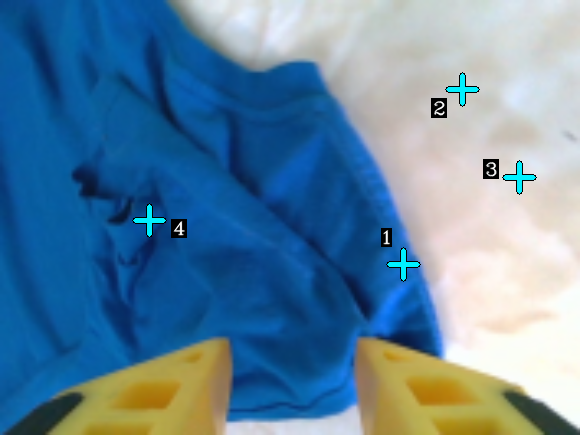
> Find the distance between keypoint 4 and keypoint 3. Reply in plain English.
It's about 0.172 metres.
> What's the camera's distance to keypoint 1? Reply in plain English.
I'd say 0.126 metres.
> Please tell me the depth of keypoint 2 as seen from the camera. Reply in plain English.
The camera is 0.120 metres from keypoint 2.
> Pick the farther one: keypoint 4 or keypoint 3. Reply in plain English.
Keypoint 4 is the more distant one.
